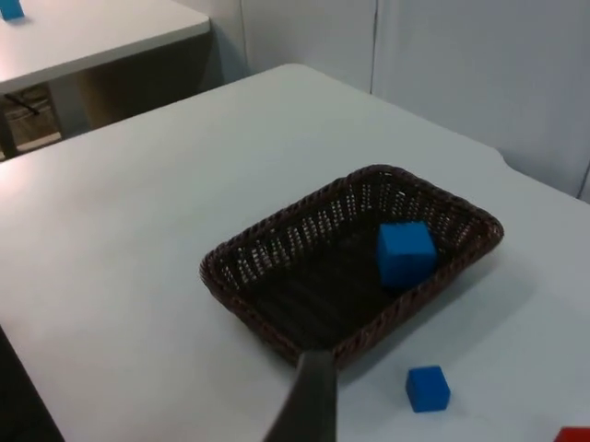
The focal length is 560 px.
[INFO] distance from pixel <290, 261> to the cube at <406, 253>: 13.7cm
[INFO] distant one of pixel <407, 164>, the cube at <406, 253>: Pixel <407, 164>
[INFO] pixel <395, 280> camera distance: 58.8cm
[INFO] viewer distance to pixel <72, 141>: 90.6cm
